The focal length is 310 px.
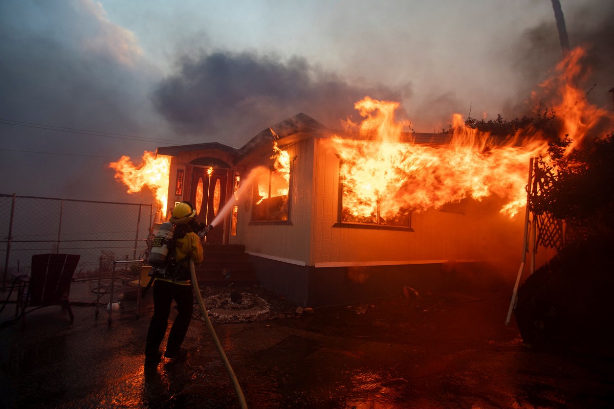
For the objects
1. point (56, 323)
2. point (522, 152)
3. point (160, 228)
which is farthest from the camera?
point (522, 152)

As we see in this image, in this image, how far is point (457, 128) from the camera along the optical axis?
22.2 ft

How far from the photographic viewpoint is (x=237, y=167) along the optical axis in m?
11.8

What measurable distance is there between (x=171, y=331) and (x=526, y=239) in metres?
6.39

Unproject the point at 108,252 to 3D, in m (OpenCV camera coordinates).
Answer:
(-8.02, 1.94, 12.46)

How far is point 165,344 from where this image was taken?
4.77 m

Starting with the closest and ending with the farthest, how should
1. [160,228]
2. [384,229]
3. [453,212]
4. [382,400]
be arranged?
[382,400] < [160,228] < [384,229] < [453,212]

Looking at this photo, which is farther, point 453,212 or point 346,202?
point 453,212

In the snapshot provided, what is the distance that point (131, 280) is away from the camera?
8797mm

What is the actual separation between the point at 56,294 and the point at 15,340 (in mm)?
912

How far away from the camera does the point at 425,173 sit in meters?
8.28

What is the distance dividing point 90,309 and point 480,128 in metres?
22.4

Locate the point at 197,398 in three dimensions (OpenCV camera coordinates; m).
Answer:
(-1.14, 2.01, 3.19)

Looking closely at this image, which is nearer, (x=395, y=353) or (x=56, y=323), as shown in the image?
(x=395, y=353)

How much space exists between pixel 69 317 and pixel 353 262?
19.5 feet

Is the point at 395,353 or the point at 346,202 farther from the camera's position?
the point at 346,202

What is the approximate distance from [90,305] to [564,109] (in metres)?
11.3

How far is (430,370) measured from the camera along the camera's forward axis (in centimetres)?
401

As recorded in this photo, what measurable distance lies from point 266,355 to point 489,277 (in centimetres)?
966

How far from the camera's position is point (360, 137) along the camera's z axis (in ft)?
22.8

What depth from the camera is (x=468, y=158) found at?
24.6ft

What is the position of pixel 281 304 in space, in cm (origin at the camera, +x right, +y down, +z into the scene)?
(-62, 241, 738)

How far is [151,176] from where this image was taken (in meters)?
11.8
